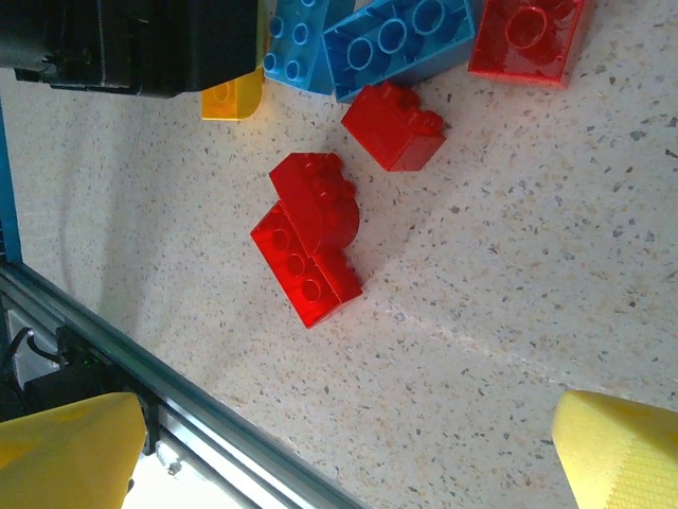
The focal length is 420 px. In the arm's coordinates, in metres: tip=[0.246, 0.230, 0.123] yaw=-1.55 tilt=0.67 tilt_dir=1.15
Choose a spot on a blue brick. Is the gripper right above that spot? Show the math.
Blue brick: at (295, 60)
Where the gripper would land: (494, 296)
Error right in the image ~ -0.089 m
Error up in the image ~ 0.107 m
Image right, in the arm's axes = (cos(yaw), sin(yaw)) = (cos(-1.55), sin(-1.55)) = (0.021, -1.000)
Image up, in the arm's axes = (-sin(yaw), cos(yaw)) = (1.000, 0.021)
Move = error right * image right + error up * image up = -0.089 * (0.021, -1.000) + 0.107 * (1.000, 0.021) = (0.105, 0.091) m
Goal = tip + move = (0.246, 0.230) + (0.105, 0.091) = (0.351, 0.321) m
Distance to move = sqrt(0.105**2 + 0.091**2) = 0.139 m
Lined up (within 0.02 m)? 0.139 >= 0.02, so no
